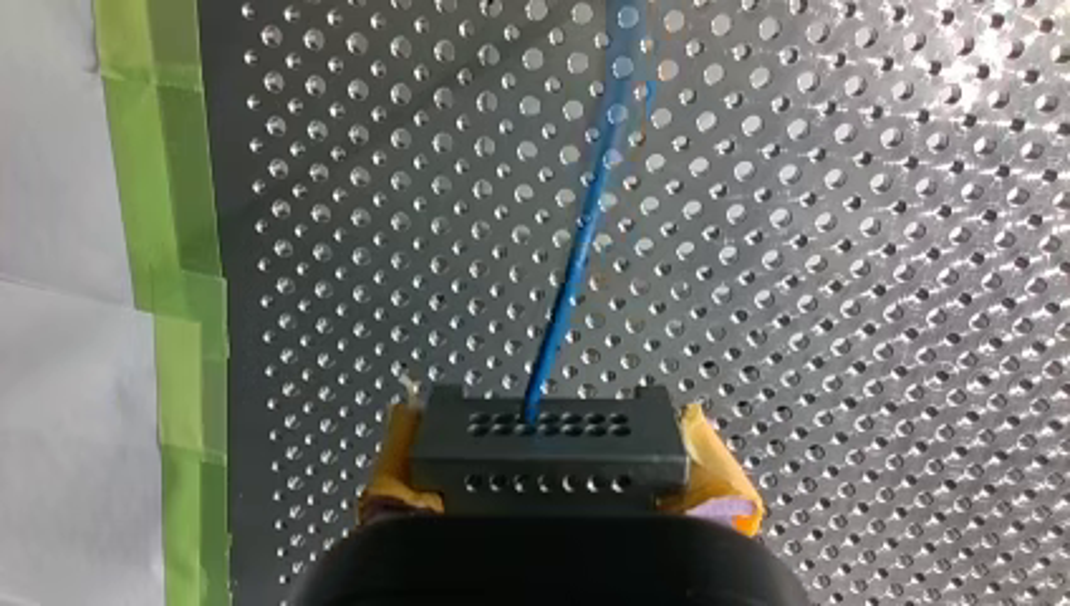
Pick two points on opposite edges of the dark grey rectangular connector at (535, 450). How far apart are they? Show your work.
True size ≈ 4.2 cm
Opposite edges: (412, 450), (685, 450)
Size in the image = 685 - 412 = 273 px
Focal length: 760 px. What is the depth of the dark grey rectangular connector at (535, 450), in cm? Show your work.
Distance from the camera = focal length * true size / size in the image = 760 * 4.2 / 273 = 11.7 cm
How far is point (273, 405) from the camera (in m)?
0.422
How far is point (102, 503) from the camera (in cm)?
46.3
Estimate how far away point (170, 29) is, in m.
0.350
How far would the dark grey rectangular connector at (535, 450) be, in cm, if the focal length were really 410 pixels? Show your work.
Distance from the camera = focal length * true size / size in the image = 410 * 4.2 / 273 = 6.3 cm
